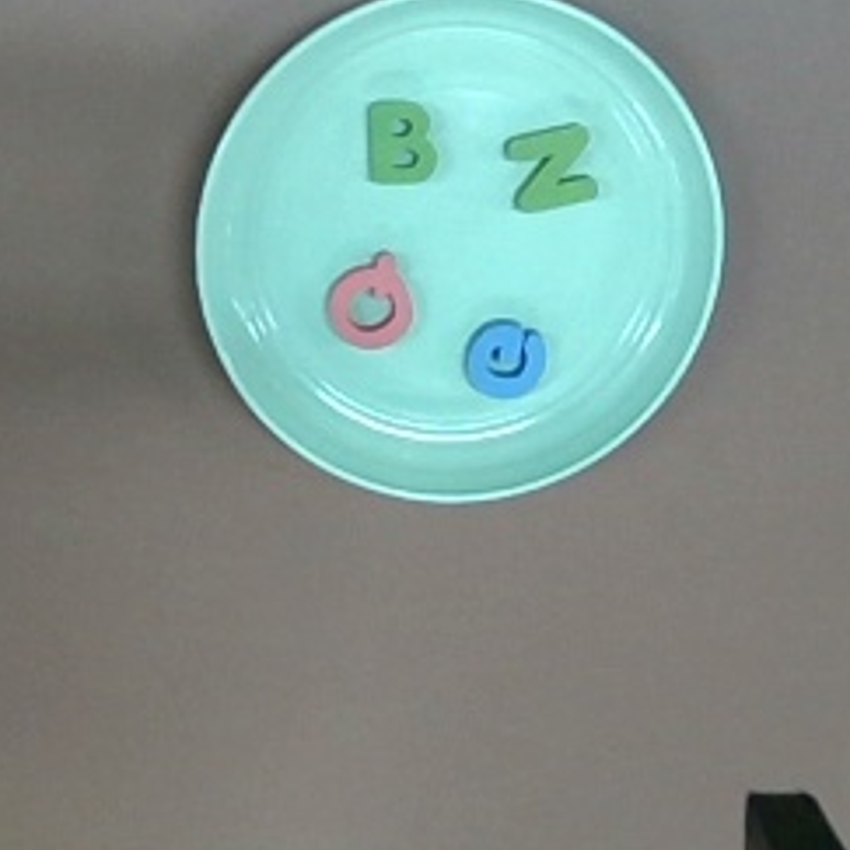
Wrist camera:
**Question:** Moving the green letter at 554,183 away from the photo's centre by pushing: which side is the pusher on, left or right?
**Answer:** left

**Question:** If I poke the pale mint green plate at 578,250 on its right side, will it slide toward the centre of the photo?
**Answer:** yes

**Question:** Suppose the green letter moved straight down the image without any sideways drift. Would it end up in the left half of the frame?
**Answer:** no

